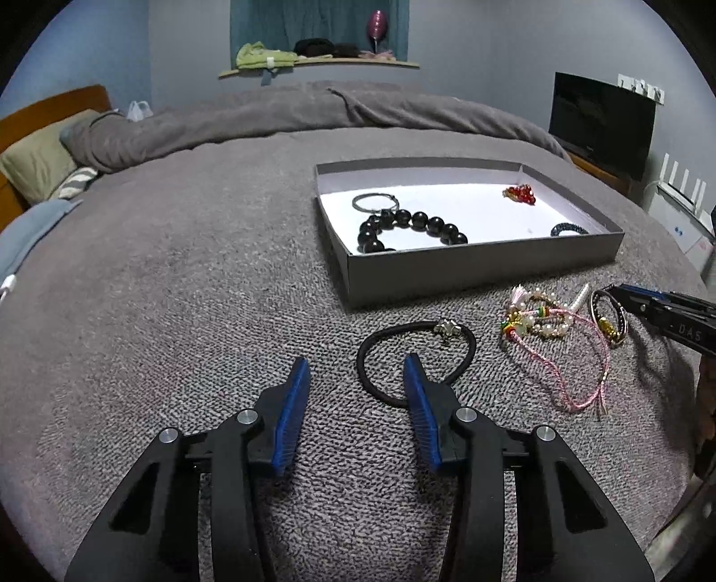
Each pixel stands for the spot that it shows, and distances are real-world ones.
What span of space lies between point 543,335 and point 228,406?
0.166 meters

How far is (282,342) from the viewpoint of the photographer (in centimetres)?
13.7

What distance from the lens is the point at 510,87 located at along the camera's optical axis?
4.926 ft

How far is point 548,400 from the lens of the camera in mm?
107

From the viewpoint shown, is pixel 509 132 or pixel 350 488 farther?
pixel 509 132

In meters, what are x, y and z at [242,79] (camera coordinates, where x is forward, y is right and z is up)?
(1.518, -0.908, 1.693)

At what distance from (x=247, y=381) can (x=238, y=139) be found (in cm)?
74.5

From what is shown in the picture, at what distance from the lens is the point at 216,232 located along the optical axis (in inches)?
9.41

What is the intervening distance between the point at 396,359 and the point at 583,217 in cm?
29.7

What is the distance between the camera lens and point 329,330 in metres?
0.142

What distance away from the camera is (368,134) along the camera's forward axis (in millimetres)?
570

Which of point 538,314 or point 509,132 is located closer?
point 538,314

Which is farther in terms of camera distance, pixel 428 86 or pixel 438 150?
pixel 428 86

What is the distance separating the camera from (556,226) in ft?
0.757

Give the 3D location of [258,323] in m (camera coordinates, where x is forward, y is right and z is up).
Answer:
(0.148, -0.056, -0.016)

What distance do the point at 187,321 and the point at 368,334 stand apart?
0.368 ft

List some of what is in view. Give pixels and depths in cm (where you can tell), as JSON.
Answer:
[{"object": "black bead bracelet", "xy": [416, 222]}, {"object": "dark screen", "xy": [600, 120]}, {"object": "grey box", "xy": [483, 269], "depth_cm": 15.4}, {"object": "thin ring", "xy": [375, 201]}, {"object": "black hair tie", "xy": [416, 354]}, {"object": "folded duvet", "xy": [313, 111], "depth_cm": 62.8}]

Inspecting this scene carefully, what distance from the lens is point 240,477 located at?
0.050 m
